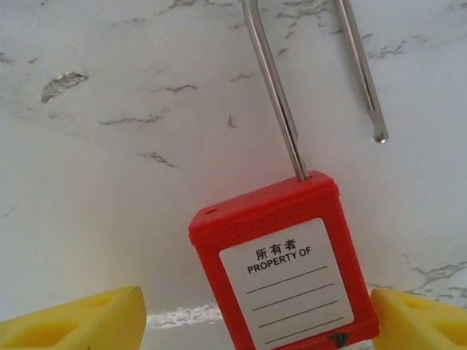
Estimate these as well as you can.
Question: To aim at the white label seen at [287, 288], where should the TCP go, across and up or down, in cm?
Answer: It needs 0.8 cm to the right and 1.4 cm up.

Question: What's the range from the camera to the white label seen at [287, 288], in cm?
Answer: Somewhere near 7.9 cm.

